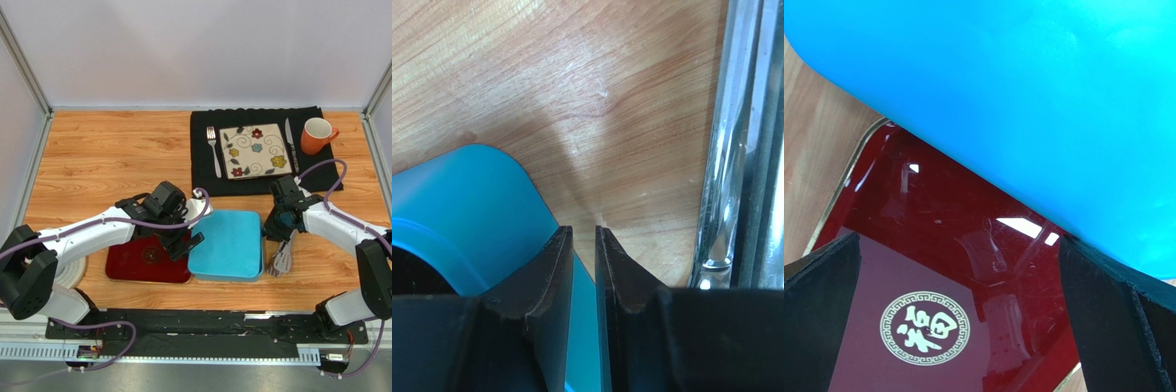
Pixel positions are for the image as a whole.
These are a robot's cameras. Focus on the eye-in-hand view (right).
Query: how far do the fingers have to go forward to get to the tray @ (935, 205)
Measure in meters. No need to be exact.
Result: Still 0.04 m.
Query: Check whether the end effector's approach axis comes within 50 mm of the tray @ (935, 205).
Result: Yes.
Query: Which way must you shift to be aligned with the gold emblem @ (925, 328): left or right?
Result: From what I can see, left.
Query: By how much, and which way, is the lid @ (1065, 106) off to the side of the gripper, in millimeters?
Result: About 32 mm right, I think.
